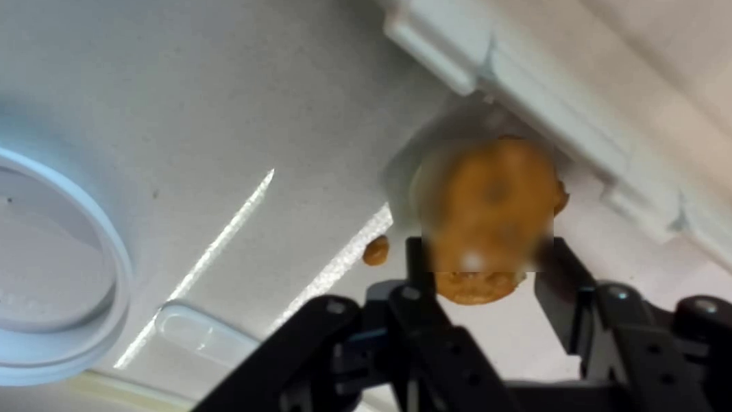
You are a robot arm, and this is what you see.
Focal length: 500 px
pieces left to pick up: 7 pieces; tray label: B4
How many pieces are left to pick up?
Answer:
7 pieces
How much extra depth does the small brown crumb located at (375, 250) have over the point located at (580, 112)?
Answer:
about 4.2 cm
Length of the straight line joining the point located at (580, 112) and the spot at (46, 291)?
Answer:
about 19.8 cm
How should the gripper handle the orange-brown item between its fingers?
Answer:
Grip it gently, since it looks like it could crumble.
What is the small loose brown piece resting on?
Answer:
A pale grey surface
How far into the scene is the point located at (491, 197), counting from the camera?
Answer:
about 15.1 cm
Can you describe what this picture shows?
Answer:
A black gripper reaches toward an orange-brown, crumbly-looking item on a pale grey surface, with a small brown piece beside it, a round white rim at the left and a white plastic edge at the upper right.
